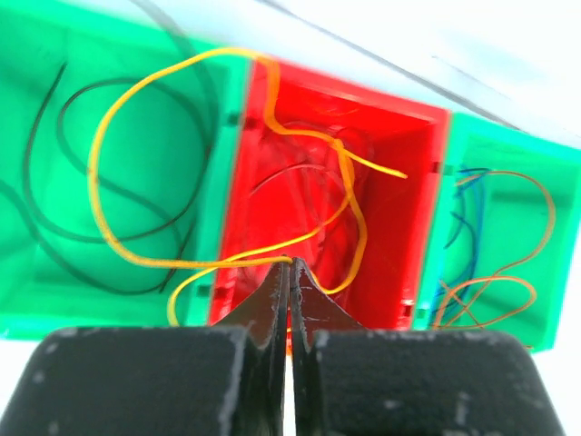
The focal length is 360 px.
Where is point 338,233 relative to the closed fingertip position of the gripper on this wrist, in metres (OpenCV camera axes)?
(0.036, -0.008, 0.126)

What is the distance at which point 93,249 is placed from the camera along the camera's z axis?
0.233 m

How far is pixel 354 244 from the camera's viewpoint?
27.9 cm

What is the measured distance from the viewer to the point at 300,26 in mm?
263

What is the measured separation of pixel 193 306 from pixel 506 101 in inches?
12.61

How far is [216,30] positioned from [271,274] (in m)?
0.204

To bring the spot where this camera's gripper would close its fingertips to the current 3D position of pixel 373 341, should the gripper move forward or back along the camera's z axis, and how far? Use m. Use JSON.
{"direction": "back", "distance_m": 0.116}

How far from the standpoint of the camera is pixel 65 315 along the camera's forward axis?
0.200m

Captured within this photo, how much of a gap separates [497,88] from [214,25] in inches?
9.72

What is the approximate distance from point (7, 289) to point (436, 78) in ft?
1.111

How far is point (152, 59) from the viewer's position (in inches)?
7.47

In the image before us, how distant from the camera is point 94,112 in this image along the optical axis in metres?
0.223

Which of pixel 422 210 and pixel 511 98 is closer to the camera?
pixel 422 210

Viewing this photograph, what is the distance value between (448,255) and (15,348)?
1.084ft

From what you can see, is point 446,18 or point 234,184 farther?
point 446,18

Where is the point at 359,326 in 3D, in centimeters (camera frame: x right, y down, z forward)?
(1.5, 2.4, 8.1)

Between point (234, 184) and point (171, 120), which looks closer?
point (234, 184)

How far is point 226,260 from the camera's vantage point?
0.183 meters

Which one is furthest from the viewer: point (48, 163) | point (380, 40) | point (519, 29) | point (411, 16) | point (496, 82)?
point (496, 82)

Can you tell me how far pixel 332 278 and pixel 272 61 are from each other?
16.5cm

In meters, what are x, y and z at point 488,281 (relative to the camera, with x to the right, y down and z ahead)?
(0.162, 0.050, 0.293)

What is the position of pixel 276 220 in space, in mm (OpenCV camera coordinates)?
(-13, 0, 262)

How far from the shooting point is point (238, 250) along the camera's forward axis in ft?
0.616

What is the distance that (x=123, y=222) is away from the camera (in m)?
0.236

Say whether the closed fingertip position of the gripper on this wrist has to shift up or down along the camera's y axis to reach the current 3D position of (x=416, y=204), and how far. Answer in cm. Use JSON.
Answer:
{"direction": "up", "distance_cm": 2.7}

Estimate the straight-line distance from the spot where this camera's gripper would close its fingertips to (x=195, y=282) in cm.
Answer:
6.1

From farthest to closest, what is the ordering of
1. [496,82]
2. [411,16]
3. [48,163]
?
[496,82] → [411,16] → [48,163]
